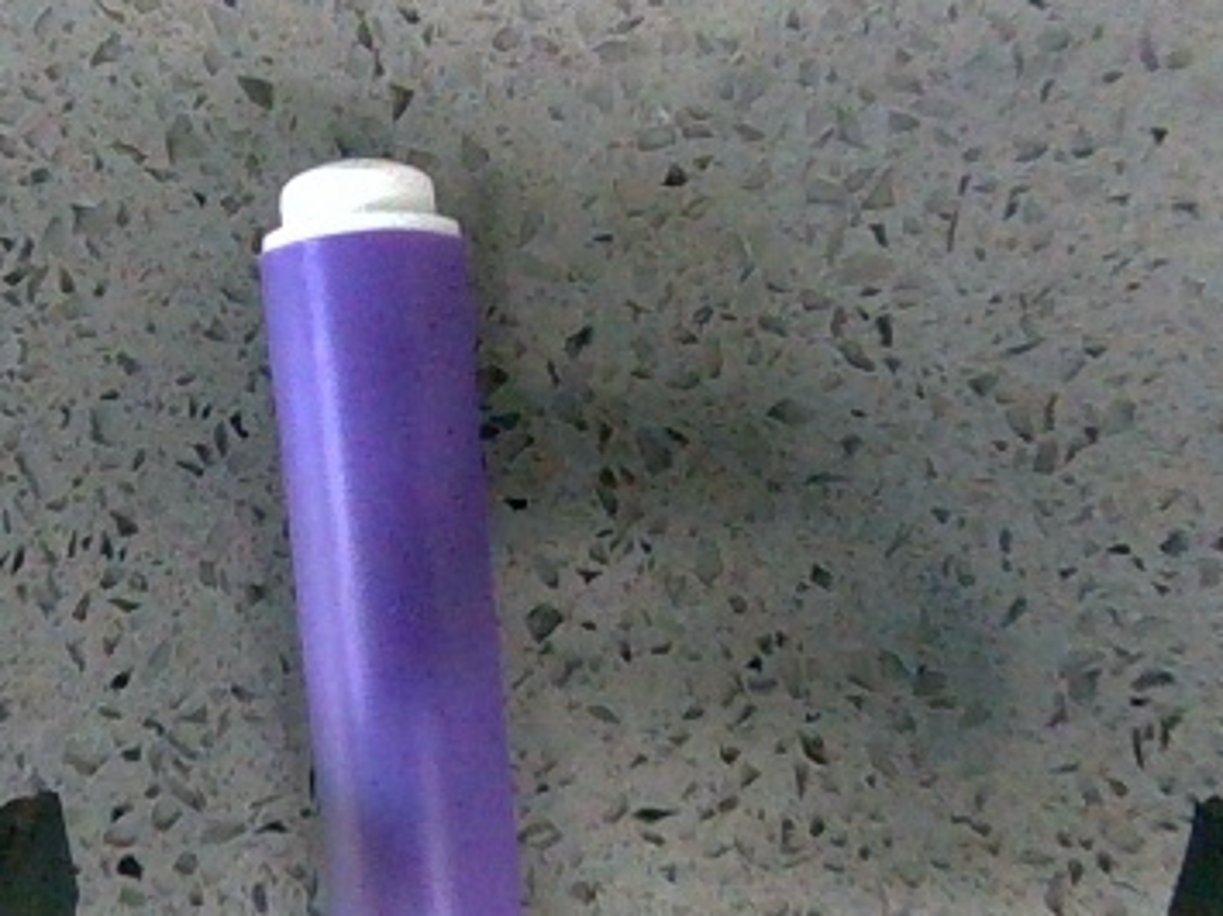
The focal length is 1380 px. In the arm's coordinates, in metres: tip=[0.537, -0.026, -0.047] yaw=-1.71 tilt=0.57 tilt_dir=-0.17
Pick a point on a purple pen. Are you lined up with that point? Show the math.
Purple pen: pixel (363, 270)
Spot straight below the gripper: (585, 822)
Offset right in the picture ≈ -0.019 m
Offset up in the picture ≈ 0.042 m
Picture right, in the arm's axes = (cos(yaw), sin(yaw)) = (cos(-1.71), sin(-1.71)) = (-0.139, -0.990)
Picture up, in the arm's axes = (-sin(yaw), cos(yaw)) = (0.990, -0.139)
Move = offset right · picture right + offset up · picture up = -0.019 · (-0.139, -0.990) + 0.042 · (0.990, -0.139) = (0.044, 0.013) m
Goal = tip + move = (0.537, -0.026) + (0.044, 0.013) = (0.581, -0.013) m
Length of the move = √(0.044² + 0.013²) = 0.046 m
Lined up (within 0.02 m)? 0.046 ≥ 0.02, so no
